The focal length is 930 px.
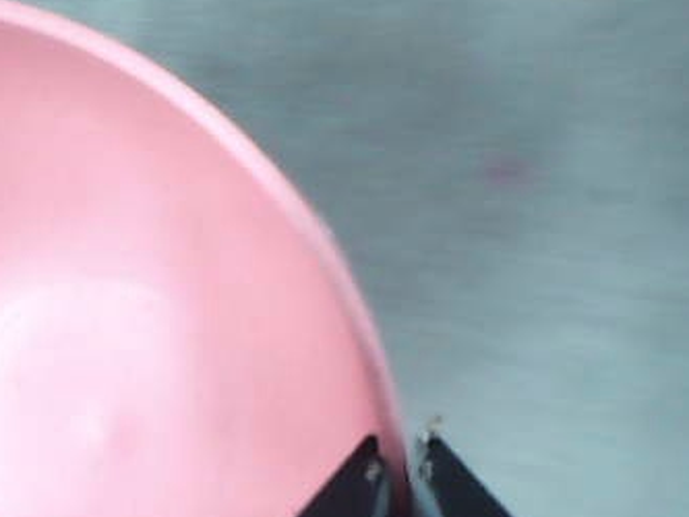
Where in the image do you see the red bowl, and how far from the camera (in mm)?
[34, 385], 193 mm

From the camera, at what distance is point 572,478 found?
0.314 m

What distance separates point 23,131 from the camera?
0.558 ft

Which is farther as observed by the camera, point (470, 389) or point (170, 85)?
point (470, 389)

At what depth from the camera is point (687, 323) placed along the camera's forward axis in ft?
1.055

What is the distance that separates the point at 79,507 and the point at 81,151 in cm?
7.3

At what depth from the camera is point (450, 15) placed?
1.093ft

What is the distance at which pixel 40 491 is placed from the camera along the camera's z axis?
0.194 metres

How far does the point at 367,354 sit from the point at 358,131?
0.176 meters

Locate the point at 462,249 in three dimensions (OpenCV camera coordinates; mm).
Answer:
(41, -3, 323)

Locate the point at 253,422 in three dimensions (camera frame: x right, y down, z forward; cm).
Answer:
(-1.8, 3.2, 18.4)

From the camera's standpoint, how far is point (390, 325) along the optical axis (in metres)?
0.319

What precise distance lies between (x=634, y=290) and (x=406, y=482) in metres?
0.229

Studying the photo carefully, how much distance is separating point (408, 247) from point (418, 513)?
0.219 metres

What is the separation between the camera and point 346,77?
0.330 metres

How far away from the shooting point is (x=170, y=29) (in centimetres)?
33.0

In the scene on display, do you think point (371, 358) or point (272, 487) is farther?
point (272, 487)

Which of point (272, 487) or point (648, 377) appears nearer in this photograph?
point (272, 487)
